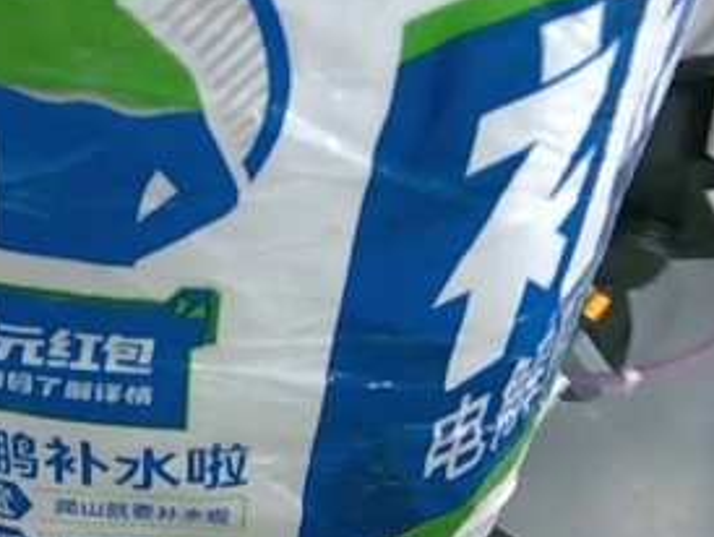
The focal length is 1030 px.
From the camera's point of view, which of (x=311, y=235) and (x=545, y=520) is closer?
(x=311, y=235)

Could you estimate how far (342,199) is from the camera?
6.2 cm

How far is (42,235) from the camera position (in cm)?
6.1

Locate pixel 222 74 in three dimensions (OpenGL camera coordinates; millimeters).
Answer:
(-8, 11, -57)

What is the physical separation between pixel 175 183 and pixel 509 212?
21 millimetres

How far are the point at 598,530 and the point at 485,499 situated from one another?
0.524m

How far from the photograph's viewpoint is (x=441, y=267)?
6.7 cm

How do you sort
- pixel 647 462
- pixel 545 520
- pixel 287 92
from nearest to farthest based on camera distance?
1. pixel 287 92
2. pixel 545 520
3. pixel 647 462

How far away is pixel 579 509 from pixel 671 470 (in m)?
0.074

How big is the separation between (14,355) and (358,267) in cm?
2.4

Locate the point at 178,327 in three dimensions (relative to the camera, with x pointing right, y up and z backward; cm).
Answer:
(-1.2, -0.4, -6.6)

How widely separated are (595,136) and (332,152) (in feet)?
0.055

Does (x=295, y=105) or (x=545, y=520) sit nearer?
(x=295, y=105)

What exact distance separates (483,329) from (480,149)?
14 mm

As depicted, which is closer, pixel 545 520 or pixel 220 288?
pixel 220 288

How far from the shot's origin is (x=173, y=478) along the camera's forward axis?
7.4cm

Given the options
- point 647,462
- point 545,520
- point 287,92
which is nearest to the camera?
point 287,92

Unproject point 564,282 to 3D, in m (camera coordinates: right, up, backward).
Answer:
(0.014, -0.001, -0.074)

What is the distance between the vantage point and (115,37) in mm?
56

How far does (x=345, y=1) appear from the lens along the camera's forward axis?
0.185 ft

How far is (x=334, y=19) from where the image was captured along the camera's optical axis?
0.057 m

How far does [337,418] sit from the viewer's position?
73 millimetres

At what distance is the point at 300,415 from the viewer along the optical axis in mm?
72
